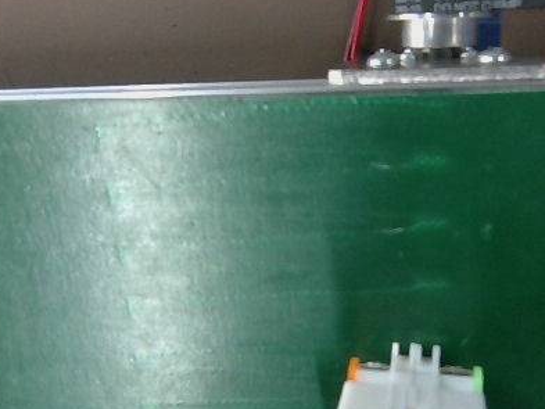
How much farther the surface at <323, 33> is than the surface at <31, 237> from the camera: 3.6cm.
For the surface at <46, 284> versus the surface at <470, 272>, closer to the camera is the surface at <470, 272>.
The surface at <248, 300> lies at roughly 16.0cm from the camera.
The surface at <420, 387> lies at roughly 14.3cm from the camera.
